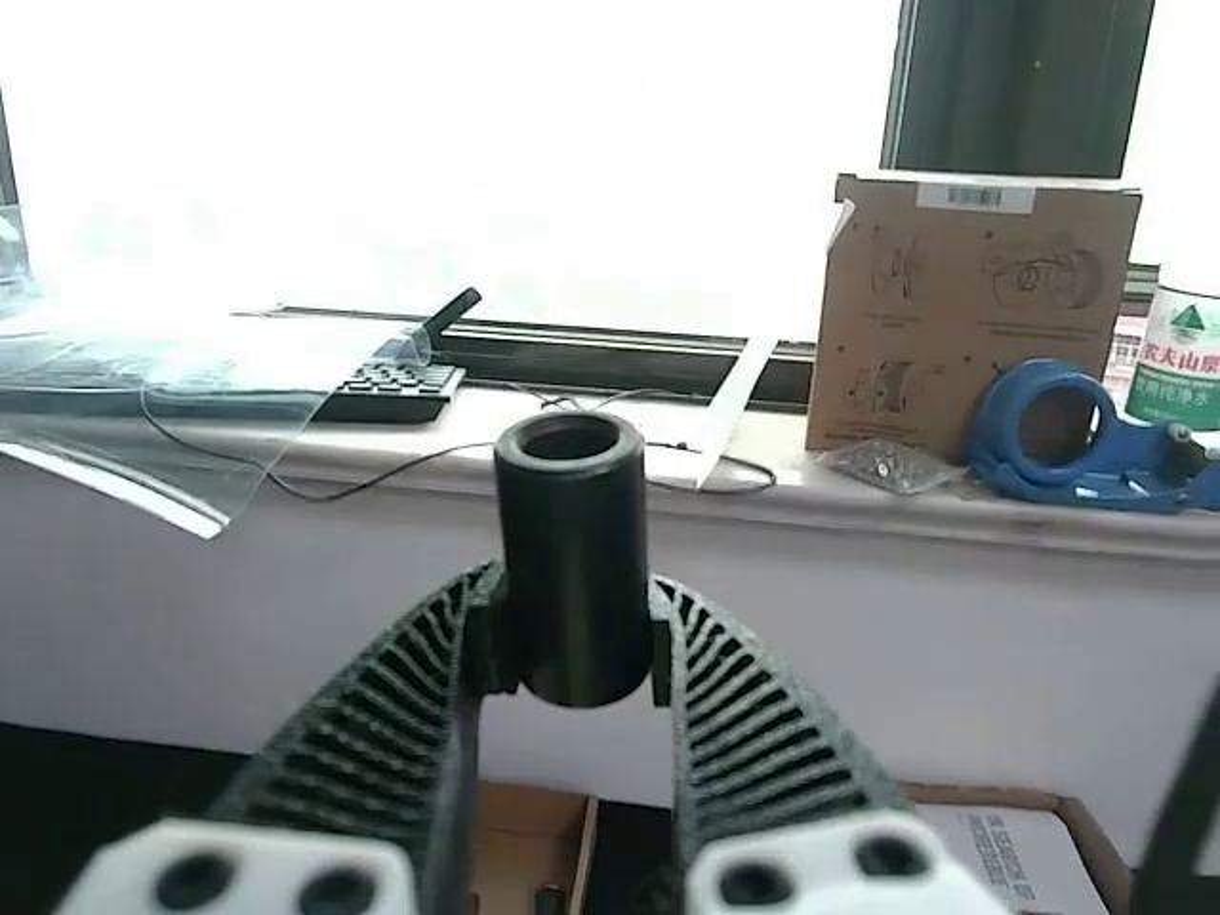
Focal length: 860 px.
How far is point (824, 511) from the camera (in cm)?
55.3
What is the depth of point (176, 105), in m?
0.810
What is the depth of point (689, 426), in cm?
64.4
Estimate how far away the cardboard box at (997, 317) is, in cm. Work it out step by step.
Physical size ≈ 17.7 cm
Endpoints: (823, 304), (1112, 327)
Size in the image = √((1112 - 823)² + (327 - 304)²) = 290 px
Distance = focal length × physical size / size in the image = 860 × 17.7 / 290 = 52.5 cm
